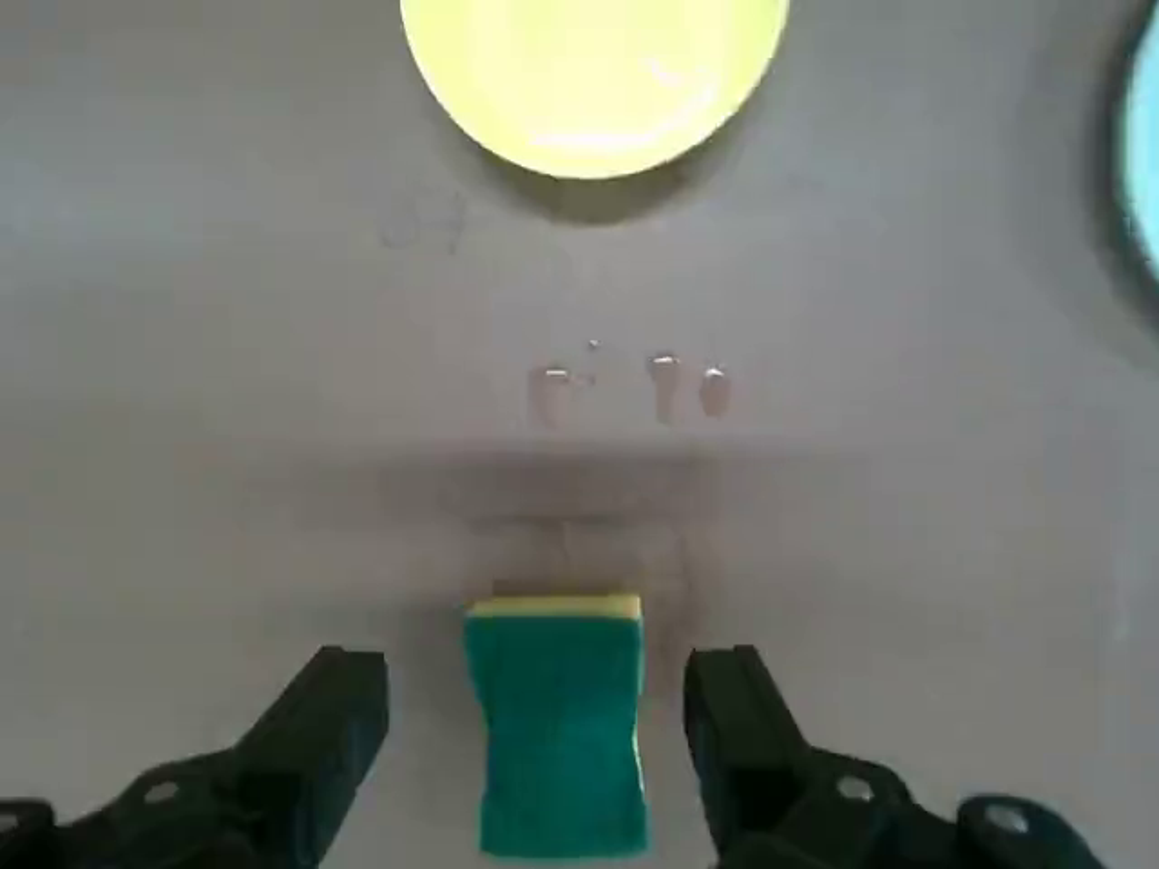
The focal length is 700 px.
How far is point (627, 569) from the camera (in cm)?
28.8
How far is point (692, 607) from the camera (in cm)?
28.9
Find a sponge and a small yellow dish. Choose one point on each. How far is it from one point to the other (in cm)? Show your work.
Sponge: pixel (556, 730), depth ≈ 27.1 cm
Small yellow dish: pixel (593, 73), depth ≈ 25.2 cm
Difference in the image plane ≈ 24.6 cm
Depth difference = 27.1 − 25.2 = 1.9 cm
Total distance = √(difference in the image plane² + depth difference²) = √(24.6² + 1.9²) = 24.7 cm
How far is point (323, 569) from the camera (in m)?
0.296
